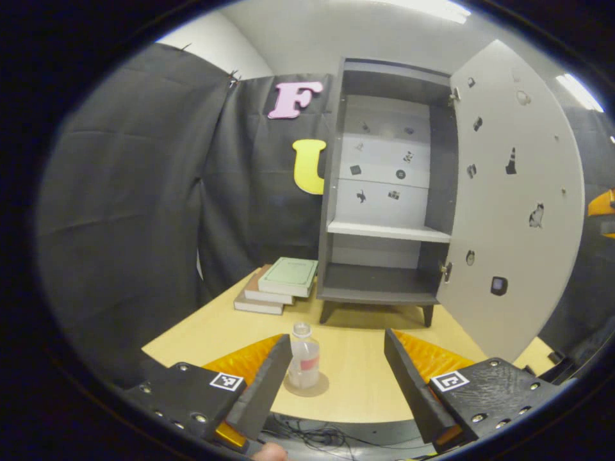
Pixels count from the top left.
Question: Distance, the bottle at 303,363 to point 371,208?
Answer: 26.2 in.

Question: depth of the bottle at 303,363
Answer: 11.2 in.

Question: How far away does point 371,208 sit from the point where this was shot?
Answer: 30.5 in.

